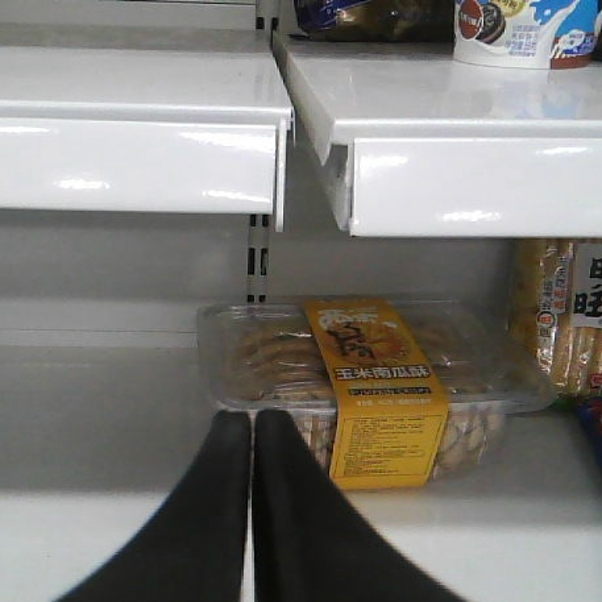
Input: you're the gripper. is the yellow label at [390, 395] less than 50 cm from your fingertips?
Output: yes
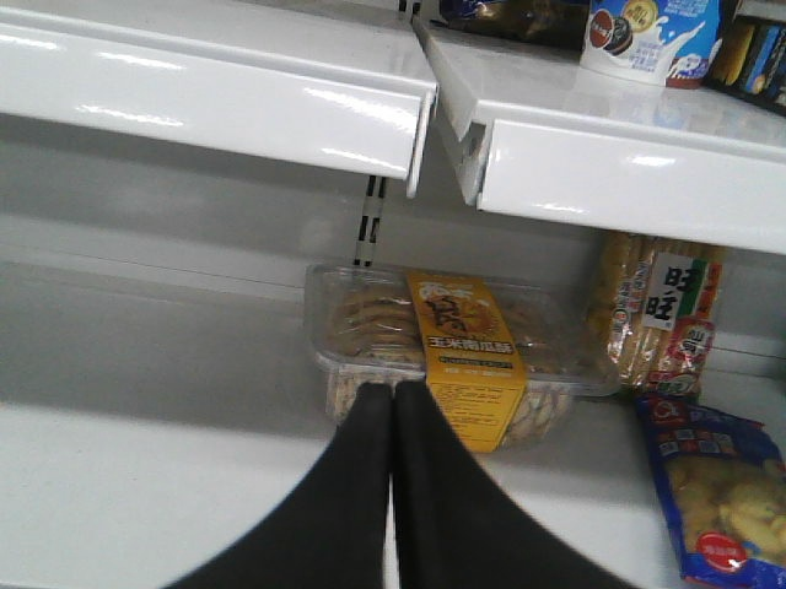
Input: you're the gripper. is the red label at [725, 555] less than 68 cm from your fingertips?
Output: yes
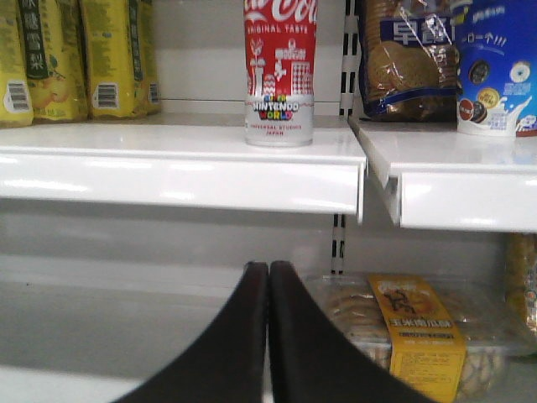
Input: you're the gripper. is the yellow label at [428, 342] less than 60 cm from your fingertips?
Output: yes
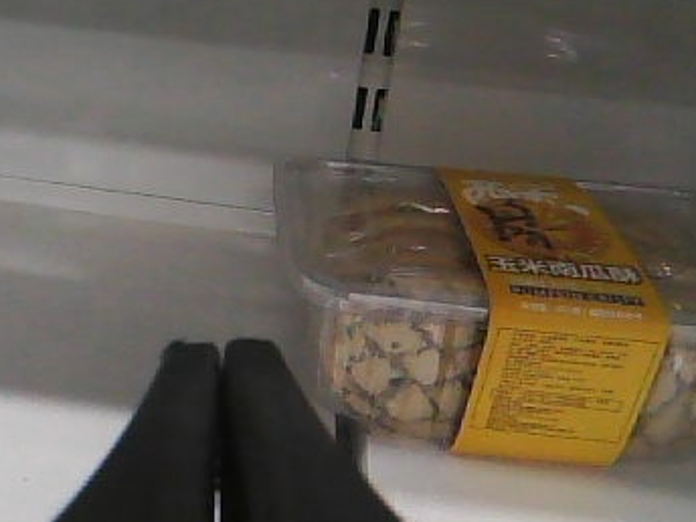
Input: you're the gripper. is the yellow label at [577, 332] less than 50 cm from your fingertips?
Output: yes
